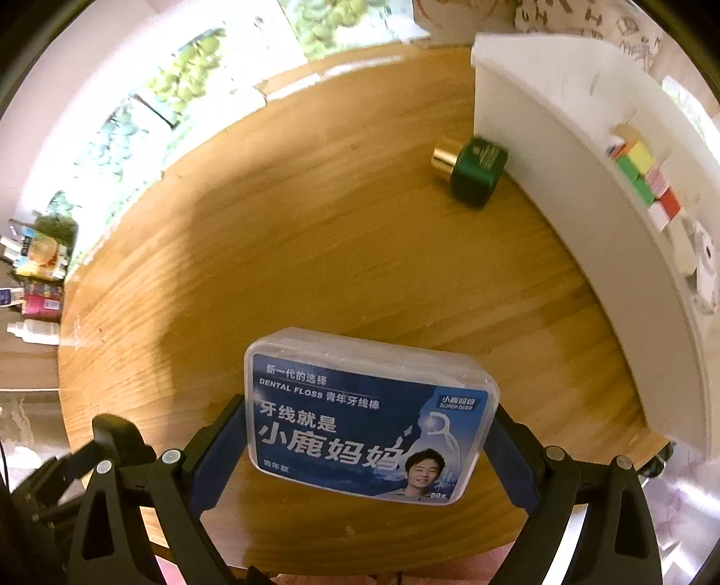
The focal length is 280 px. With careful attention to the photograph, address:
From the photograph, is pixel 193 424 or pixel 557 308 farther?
pixel 193 424

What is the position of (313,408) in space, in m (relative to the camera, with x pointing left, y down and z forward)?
(0.017, 0.030, 0.087)

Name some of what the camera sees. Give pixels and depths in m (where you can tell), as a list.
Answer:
- clear dental floss box (371, 416)
- gold cap (444, 158): 0.138 m
- white roll (704, 257)
- white bin (563, 149)
- colourful cube (640, 182)

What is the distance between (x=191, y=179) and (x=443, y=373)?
263mm

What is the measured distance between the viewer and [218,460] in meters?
0.072

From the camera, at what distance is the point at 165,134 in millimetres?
216

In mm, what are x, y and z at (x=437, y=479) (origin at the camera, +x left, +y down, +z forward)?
(-26, 58, 86)

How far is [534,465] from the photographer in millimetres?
60

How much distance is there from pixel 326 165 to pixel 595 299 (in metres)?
0.198

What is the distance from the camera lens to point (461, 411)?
0.269ft

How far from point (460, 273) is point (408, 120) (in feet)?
0.406

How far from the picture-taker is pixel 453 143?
0.458 feet

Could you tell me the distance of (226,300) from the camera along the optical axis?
6.74 inches

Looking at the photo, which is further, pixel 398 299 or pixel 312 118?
pixel 312 118

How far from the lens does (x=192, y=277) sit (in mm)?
181

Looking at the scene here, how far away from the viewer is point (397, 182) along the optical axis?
0.522ft

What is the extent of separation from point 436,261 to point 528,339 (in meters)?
0.068

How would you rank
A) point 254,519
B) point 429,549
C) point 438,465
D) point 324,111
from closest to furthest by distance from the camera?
1. point 438,465
2. point 429,549
3. point 254,519
4. point 324,111
